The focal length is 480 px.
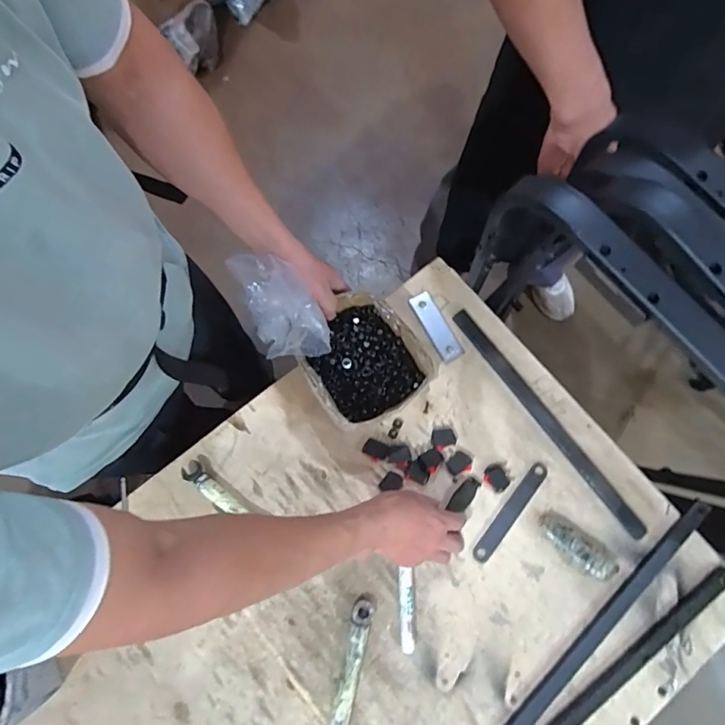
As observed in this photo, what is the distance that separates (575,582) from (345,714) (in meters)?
0.322

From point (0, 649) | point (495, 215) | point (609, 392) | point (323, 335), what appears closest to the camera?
point (0, 649)

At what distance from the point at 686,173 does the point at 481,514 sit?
0.432 meters

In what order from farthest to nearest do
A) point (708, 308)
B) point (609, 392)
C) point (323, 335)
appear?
point (609, 392)
point (323, 335)
point (708, 308)

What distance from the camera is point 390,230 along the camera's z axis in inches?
65.05

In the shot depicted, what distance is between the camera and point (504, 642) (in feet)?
1.929

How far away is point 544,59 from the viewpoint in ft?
1.676

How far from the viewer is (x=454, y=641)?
1.912 feet

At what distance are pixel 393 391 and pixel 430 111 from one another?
1668mm

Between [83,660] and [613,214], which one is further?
[83,660]

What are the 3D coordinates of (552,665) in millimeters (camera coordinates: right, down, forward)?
(234, 373, 586)

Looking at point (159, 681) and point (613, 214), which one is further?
point (159, 681)

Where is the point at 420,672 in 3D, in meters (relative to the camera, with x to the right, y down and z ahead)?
(0.071, 0.378, 0.580)

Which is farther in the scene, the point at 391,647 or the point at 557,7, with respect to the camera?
the point at 391,647

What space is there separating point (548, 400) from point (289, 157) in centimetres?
155.3

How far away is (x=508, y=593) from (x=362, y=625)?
0.187 m

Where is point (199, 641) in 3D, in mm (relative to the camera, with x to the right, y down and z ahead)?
(-202, 345, 589)

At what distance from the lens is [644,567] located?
1.986ft

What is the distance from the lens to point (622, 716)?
0.569m

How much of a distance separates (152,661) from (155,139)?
0.594 meters

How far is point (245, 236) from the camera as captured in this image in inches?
21.57

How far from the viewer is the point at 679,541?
1.990ft

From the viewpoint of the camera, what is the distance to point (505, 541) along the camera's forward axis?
2.022 feet
